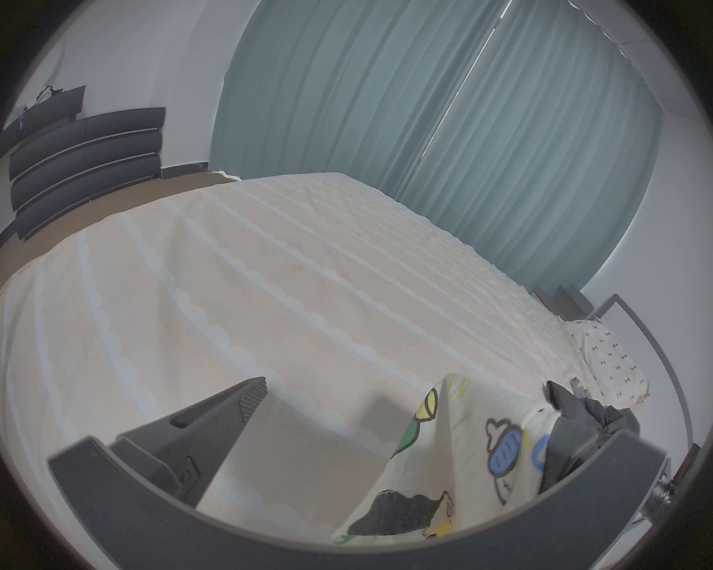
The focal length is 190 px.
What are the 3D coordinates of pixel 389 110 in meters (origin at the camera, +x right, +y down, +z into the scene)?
(0.198, -1.009, 0.865)

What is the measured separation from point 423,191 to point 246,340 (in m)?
1.216

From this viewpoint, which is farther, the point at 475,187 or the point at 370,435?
the point at 475,187

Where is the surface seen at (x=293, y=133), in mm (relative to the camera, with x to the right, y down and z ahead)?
(-428, -1038, 1077)

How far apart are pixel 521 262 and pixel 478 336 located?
125.7 centimetres

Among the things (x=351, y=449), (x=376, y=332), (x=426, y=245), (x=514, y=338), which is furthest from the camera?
(x=426, y=245)

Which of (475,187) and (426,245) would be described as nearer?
(426,245)

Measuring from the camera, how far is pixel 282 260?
0.789 ft

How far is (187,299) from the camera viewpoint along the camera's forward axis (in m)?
0.144

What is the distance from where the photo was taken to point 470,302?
0.386 meters

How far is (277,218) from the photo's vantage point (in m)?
0.316

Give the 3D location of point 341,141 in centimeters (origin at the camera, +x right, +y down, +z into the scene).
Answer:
(-9.0, -90.1, 103.5)

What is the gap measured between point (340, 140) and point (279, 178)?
81.6cm

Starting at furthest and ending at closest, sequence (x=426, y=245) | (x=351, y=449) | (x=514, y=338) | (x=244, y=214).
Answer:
(x=426, y=245) > (x=514, y=338) > (x=244, y=214) > (x=351, y=449)

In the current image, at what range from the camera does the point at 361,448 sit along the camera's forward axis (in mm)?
118

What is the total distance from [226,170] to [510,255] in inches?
93.43

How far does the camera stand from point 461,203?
3.385 feet

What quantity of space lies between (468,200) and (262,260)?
48.13 inches

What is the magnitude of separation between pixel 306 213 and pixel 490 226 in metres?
1.194

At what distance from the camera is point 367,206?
60.7 centimetres

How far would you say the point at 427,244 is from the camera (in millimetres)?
560

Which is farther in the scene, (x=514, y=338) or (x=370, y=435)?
(x=514, y=338)

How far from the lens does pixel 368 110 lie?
893 millimetres
